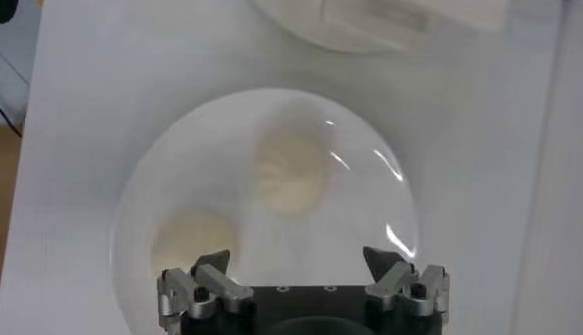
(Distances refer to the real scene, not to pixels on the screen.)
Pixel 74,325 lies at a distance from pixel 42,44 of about 10.1 inches.
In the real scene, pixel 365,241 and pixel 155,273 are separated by 8.8 inches, point to point.
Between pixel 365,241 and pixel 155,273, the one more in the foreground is pixel 155,273.
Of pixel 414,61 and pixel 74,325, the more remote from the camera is pixel 414,61.
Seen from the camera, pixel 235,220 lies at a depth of 13.1 inches.
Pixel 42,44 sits 11.3 inches from the camera.
